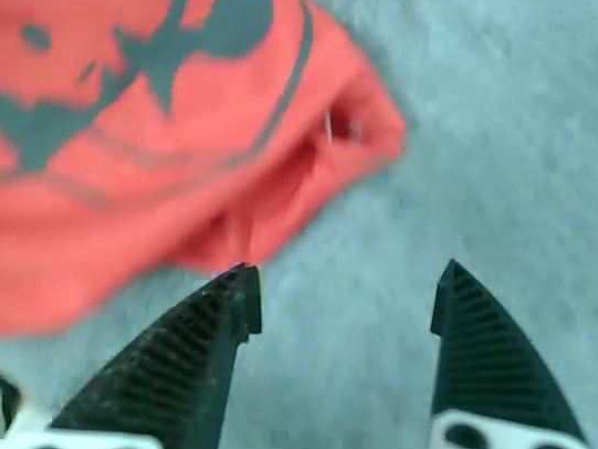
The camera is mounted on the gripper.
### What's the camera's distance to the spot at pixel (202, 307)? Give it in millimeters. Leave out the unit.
113

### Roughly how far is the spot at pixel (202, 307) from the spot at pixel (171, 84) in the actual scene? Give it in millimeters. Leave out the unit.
126

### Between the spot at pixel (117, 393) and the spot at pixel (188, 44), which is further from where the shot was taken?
spot at pixel (188, 44)

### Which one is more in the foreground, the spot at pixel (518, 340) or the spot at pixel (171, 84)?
spot at pixel (518, 340)

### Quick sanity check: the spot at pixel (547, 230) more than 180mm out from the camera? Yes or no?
Yes.

